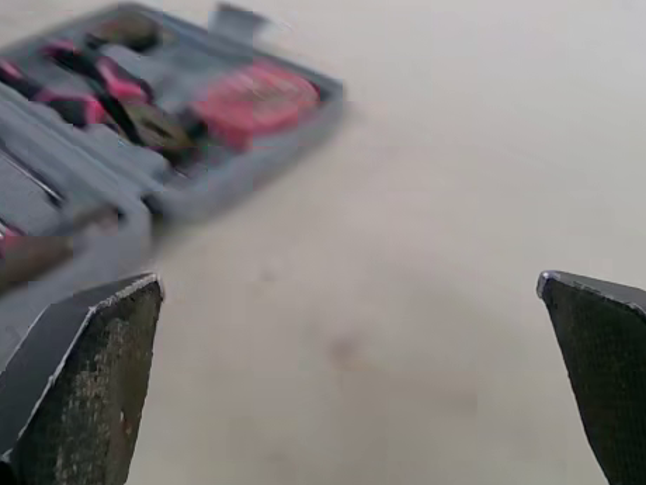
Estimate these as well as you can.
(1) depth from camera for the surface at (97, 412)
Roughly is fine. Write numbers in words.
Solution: Three inches
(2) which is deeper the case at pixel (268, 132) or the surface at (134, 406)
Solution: The case at pixel (268, 132)
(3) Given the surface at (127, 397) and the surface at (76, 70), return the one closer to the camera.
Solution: The surface at (127, 397)
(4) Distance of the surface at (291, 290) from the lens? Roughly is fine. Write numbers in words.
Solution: Eight inches
